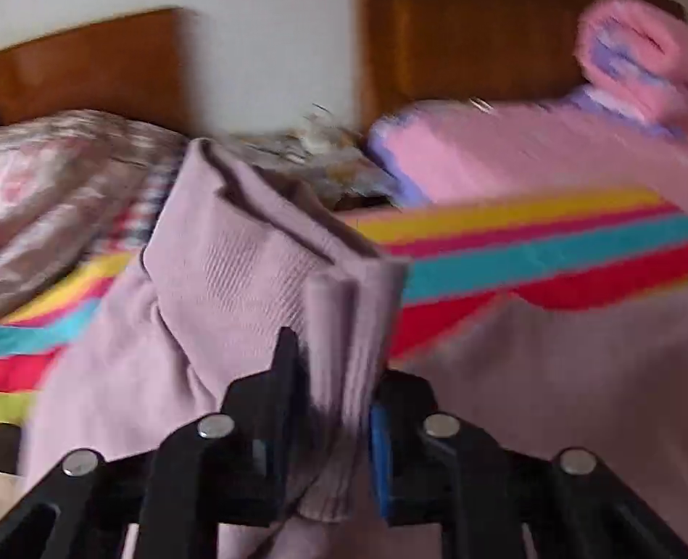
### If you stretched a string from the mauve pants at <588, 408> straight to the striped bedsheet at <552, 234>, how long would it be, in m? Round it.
0.28 m.

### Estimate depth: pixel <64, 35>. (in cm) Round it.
111 cm.

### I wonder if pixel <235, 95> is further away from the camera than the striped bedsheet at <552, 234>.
Yes.

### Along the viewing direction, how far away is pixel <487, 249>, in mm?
484 mm.

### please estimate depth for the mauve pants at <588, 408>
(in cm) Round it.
28 cm.

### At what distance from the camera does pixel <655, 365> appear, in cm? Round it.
30 cm.

